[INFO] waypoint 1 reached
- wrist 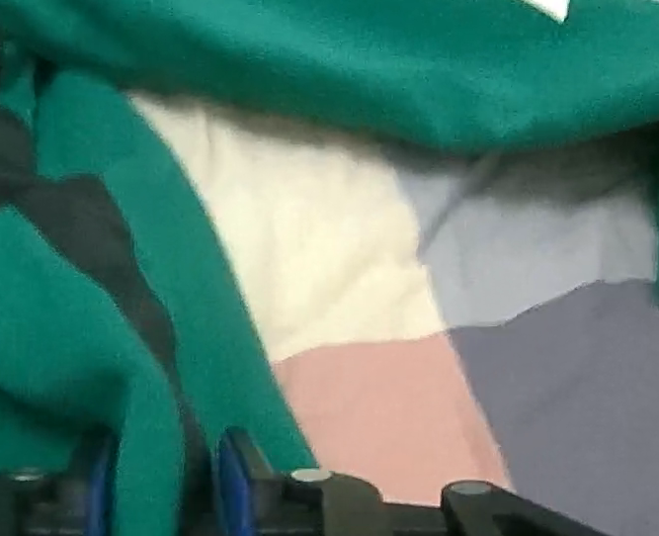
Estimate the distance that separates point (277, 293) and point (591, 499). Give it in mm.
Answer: Approx. 113mm
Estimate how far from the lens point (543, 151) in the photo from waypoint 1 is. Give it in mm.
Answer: Approx. 295mm
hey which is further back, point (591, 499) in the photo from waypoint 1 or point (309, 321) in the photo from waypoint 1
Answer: Point (309, 321) in the photo from waypoint 1
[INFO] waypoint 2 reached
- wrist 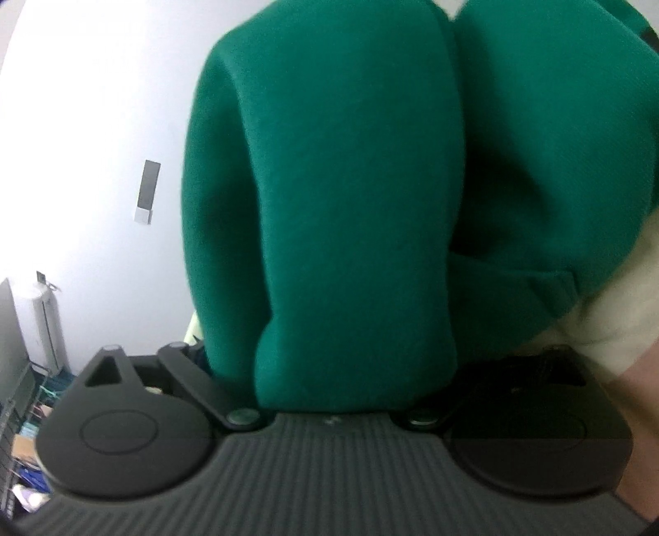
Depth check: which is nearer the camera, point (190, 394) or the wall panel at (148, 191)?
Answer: Point (190, 394)
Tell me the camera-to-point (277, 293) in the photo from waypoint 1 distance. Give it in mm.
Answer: Approx. 227mm
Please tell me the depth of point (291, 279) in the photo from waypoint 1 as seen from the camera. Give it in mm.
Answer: Approx. 232mm
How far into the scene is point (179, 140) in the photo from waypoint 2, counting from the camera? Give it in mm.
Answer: Approx. 1429mm
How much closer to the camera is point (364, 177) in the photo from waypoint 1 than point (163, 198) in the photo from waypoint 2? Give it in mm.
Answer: 1261mm
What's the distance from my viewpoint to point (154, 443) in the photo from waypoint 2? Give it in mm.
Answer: Approx. 43mm
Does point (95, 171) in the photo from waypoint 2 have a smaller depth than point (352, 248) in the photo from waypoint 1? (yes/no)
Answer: No
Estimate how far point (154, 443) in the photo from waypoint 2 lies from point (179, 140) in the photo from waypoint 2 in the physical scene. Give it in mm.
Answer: Approx. 1734mm
